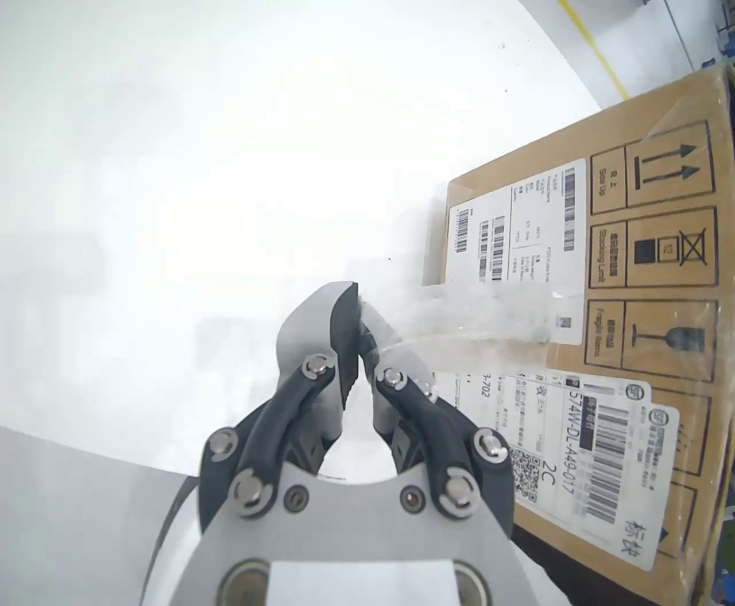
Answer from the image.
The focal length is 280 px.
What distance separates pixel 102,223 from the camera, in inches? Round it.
Roughly 6 inches

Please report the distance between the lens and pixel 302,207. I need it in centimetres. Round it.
Roughly 21 centimetres

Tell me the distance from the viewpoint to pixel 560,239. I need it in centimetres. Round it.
Roughly 15 centimetres

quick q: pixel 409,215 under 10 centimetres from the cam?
No

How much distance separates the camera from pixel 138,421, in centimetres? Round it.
Roughly 17 centimetres

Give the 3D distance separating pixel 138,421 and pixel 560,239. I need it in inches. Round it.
Roughly 11 inches

